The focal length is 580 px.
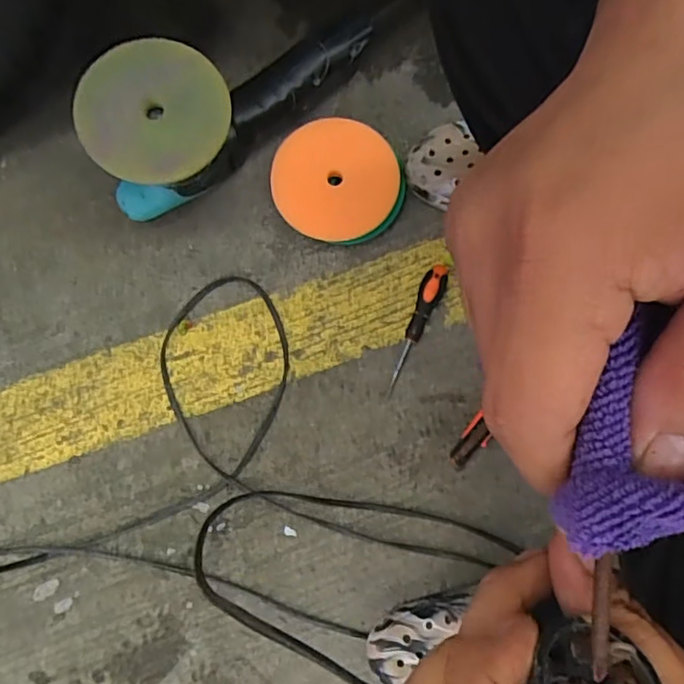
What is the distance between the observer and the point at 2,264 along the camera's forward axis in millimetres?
672

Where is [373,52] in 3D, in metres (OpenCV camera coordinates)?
(0.038, -0.345, 0.692)

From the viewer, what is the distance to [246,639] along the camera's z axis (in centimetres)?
63.6

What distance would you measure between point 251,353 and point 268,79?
0.308 meters

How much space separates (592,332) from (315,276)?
0.574m

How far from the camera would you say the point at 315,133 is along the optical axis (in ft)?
2.118

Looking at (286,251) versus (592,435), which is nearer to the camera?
(592,435)

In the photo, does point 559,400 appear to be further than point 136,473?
No

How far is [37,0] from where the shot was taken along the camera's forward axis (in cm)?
50.6

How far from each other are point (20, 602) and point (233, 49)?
0.678 meters

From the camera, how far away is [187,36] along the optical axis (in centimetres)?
69.4

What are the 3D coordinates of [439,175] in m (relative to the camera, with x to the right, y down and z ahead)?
(0.110, -0.188, 0.652)

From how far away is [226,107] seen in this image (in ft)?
1.848

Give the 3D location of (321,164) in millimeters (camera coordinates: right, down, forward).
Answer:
(-23, -199, 649)

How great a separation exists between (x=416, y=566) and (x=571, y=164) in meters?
0.602

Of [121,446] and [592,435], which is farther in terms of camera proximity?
[121,446]

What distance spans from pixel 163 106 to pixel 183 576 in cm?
48.9

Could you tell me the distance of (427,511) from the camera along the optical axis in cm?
65.5

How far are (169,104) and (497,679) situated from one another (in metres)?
0.549

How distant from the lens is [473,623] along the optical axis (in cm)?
16.7

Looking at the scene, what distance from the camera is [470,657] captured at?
144 mm
